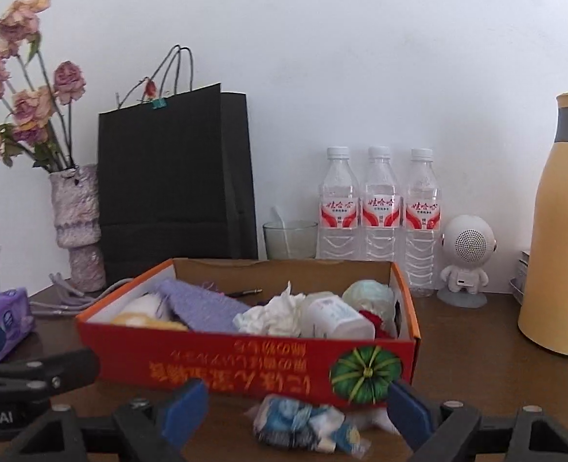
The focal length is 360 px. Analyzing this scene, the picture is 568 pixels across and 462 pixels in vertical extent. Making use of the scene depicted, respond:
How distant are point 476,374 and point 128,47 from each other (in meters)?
0.796

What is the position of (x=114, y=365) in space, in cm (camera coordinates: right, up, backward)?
(-17.2, -12.7, -31.5)

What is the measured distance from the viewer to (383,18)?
50.7 cm

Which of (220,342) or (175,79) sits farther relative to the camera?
(175,79)

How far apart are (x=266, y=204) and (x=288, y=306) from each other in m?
0.274

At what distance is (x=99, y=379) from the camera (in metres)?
0.326

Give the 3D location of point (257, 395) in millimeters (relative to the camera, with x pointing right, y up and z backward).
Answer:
(-24, -140, -288)

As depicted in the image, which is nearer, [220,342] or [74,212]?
[220,342]

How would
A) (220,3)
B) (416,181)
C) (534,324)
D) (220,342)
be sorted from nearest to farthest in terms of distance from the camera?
1. (220,342)
2. (534,324)
3. (416,181)
4. (220,3)

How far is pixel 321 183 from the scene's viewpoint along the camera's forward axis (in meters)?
0.539

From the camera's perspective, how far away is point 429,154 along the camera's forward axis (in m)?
0.497

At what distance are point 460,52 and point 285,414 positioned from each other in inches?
22.50

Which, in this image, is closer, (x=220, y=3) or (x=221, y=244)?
(x=221, y=244)

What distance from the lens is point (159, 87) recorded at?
0.608m

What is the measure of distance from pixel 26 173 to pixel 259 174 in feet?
2.070

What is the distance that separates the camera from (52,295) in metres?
0.620

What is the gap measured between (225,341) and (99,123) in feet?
1.568

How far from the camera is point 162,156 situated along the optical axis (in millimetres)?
527

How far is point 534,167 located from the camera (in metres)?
0.485

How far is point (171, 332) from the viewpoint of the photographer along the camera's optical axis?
28.9 cm

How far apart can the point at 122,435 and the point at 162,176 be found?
503mm

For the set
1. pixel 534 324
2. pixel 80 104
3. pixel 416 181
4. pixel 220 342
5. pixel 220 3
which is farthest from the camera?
pixel 80 104

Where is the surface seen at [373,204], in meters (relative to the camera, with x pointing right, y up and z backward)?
(0.129, 0.041, -0.513)
